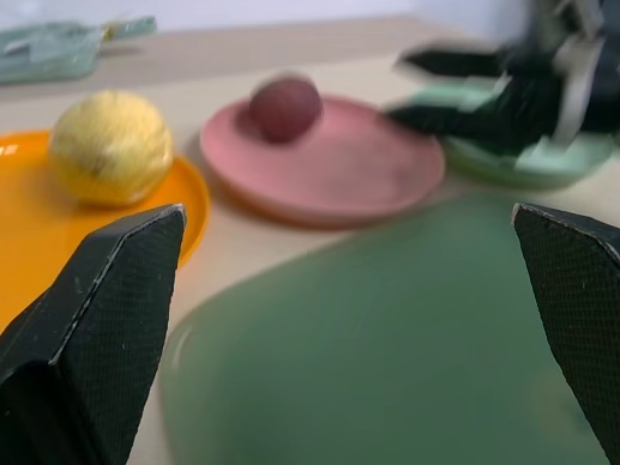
To tow the pale yellow pear closer to the centre of the photo, which side of it should the rope be tied to, right or left? Right
Would pulling the maroon ball toward the pale yellow pear mean dragging it to the left in the image? Yes
